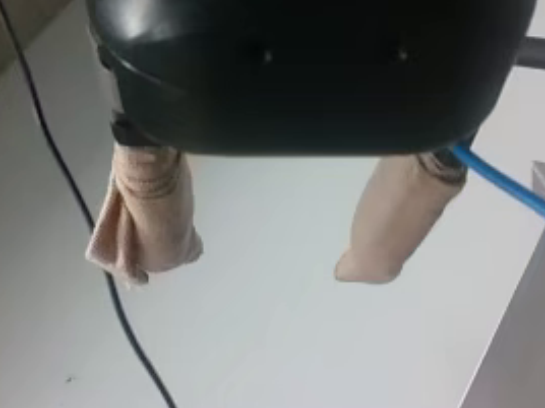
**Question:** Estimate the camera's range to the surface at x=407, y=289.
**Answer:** 1239 millimeters, roughly.

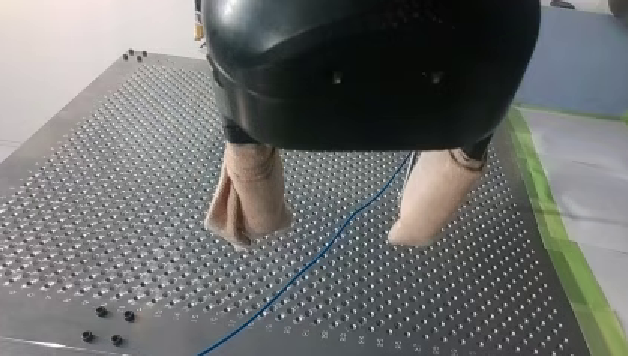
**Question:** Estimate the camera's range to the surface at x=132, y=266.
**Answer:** 545 millimeters, roughly.

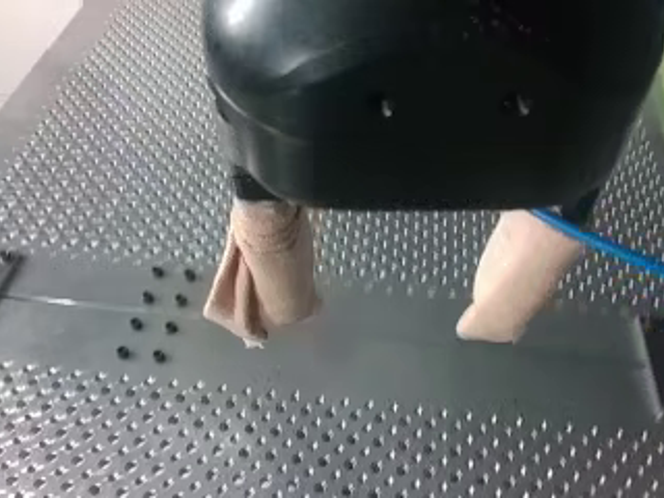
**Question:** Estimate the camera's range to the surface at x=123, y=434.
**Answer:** 490 millimeters, roughly.

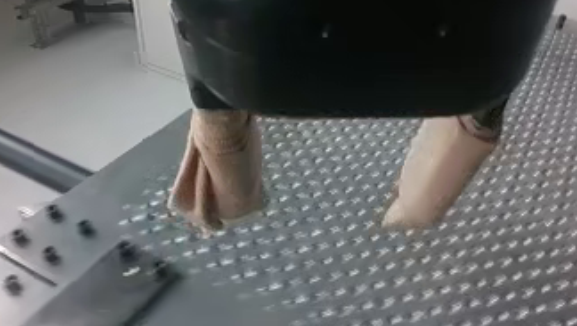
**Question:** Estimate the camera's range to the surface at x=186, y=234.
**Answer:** 399 millimeters, roughly.

